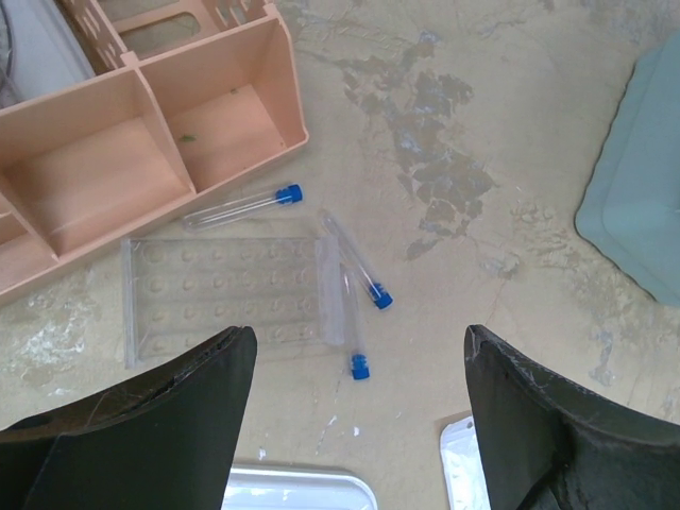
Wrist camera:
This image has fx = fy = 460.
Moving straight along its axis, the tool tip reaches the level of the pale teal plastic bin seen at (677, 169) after 21.3 cm.
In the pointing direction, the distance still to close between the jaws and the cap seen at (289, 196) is 17.3 cm.
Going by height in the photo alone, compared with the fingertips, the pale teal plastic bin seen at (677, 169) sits higher.
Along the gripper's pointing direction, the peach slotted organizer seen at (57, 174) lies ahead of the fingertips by 12.4 cm.
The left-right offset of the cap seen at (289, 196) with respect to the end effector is 5.8 cm left.
